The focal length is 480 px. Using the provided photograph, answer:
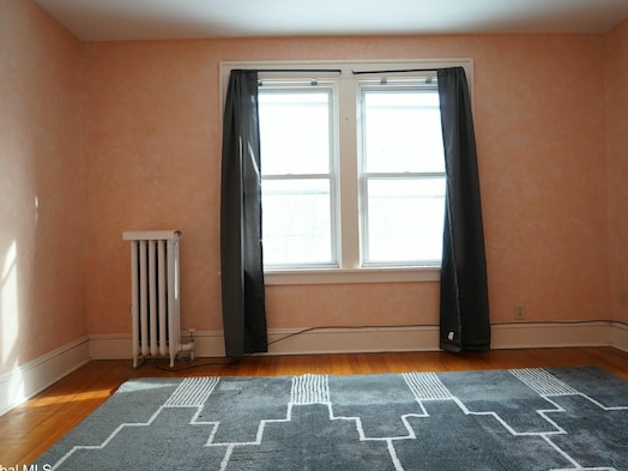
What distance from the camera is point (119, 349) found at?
3724 millimetres

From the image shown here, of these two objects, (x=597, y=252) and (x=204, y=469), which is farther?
(x=597, y=252)

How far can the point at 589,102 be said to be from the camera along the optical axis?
3831 millimetres

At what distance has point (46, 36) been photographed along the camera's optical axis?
325cm

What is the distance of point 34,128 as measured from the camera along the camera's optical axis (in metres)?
3.08

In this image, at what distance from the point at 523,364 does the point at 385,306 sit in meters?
1.06

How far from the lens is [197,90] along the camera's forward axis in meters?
3.75

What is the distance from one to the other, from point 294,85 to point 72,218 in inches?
77.9

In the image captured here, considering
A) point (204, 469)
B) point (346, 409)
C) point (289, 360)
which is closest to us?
point (204, 469)

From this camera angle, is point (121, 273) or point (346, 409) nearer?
point (346, 409)

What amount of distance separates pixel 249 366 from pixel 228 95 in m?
2.05

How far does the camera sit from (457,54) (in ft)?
12.5

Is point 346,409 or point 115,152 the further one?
point 115,152

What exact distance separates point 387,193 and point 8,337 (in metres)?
2.77

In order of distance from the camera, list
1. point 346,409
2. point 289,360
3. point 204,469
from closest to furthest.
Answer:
point 204,469
point 346,409
point 289,360

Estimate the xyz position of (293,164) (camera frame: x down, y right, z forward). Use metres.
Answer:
(-0.57, -0.17, 3.86)

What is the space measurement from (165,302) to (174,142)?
4.09 ft

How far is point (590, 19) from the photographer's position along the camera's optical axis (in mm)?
3568

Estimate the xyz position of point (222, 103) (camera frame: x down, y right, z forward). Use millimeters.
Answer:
(-1032, -718, 3742)

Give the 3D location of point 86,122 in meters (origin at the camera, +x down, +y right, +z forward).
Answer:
(-0.88, -1.77, 3.73)

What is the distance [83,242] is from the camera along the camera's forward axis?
370 cm

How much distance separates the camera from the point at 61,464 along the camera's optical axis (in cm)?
200

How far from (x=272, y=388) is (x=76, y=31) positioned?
2.97 metres
